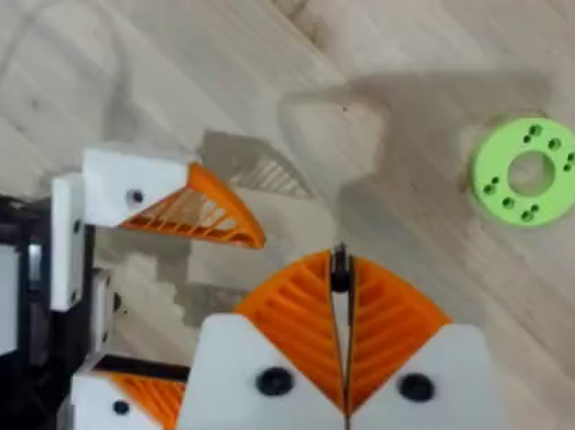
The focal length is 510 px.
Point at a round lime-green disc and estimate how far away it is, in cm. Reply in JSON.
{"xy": [530, 134], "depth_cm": 41.1}
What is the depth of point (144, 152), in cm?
26.8
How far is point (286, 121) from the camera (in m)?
0.43
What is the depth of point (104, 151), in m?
0.26
